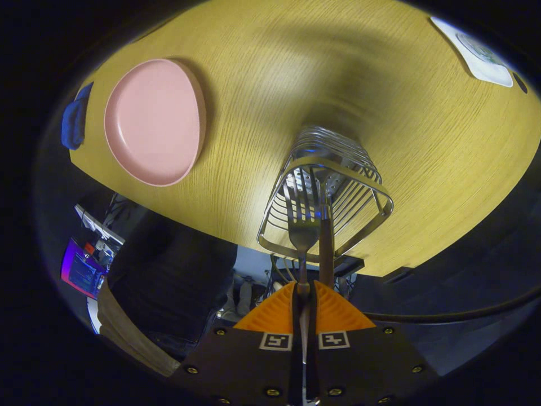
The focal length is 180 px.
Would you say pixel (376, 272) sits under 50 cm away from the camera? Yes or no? Yes.
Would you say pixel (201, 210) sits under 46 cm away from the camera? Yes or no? Yes.
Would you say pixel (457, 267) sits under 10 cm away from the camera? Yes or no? No.
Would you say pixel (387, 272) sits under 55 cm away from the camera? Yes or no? Yes.
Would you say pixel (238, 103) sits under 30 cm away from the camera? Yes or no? Yes.
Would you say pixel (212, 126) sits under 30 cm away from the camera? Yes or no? Yes.
